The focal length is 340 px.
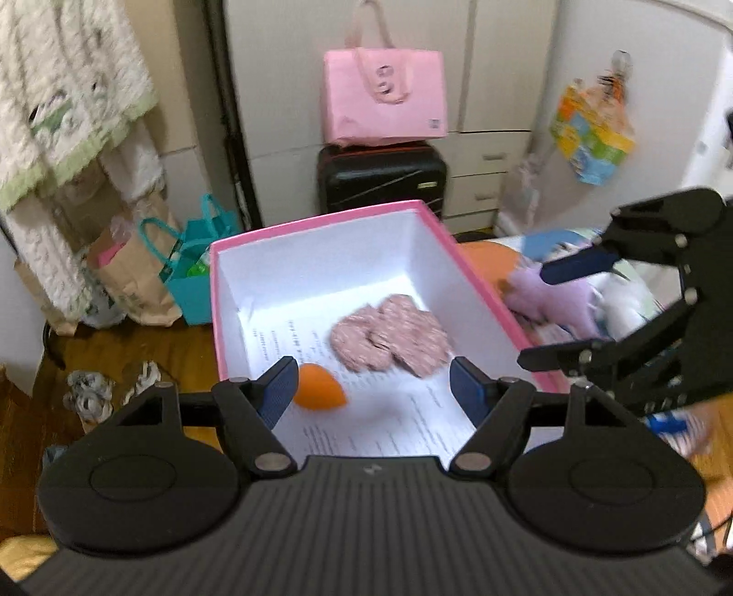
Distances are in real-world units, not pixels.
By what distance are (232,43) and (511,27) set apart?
0.841 meters

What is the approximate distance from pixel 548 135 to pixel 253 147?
1.024m

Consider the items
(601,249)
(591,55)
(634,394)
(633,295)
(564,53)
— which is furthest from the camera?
(564,53)

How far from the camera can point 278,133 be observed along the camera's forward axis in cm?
89.2

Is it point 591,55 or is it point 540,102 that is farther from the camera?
point 540,102

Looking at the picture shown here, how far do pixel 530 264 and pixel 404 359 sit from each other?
250 millimetres

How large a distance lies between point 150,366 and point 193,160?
2.270 ft

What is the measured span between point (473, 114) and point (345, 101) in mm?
490

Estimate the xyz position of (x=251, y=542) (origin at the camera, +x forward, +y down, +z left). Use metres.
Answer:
(0.036, 0.037, 0.017)

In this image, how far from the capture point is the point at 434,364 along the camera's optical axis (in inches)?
12.27

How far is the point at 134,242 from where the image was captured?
76.7cm

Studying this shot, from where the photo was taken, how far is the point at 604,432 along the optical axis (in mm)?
61

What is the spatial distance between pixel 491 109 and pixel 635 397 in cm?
116.5

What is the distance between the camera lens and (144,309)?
870 millimetres

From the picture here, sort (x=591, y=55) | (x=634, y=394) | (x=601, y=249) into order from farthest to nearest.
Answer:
(x=591, y=55)
(x=601, y=249)
(x=634, y=394)

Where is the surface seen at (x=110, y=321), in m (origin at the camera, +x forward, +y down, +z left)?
(0.905, 0.128, 0.879)

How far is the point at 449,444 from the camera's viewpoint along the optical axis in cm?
27.2

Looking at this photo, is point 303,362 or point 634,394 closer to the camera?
point 634,394

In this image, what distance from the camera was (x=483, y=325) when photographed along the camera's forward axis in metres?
0.269

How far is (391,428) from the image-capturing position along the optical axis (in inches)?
11.18

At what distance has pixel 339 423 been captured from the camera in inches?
11.24

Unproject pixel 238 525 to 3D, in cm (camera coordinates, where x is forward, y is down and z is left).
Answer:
(3.9, 3.6, 2.0)

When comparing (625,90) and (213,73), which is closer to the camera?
(625,90)
